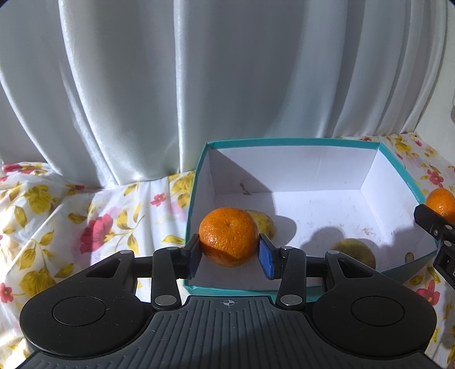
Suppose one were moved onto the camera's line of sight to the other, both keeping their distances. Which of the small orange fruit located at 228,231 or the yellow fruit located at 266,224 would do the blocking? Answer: The small orange fruit.
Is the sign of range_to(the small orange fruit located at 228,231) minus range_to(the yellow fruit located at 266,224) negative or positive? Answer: Negative.
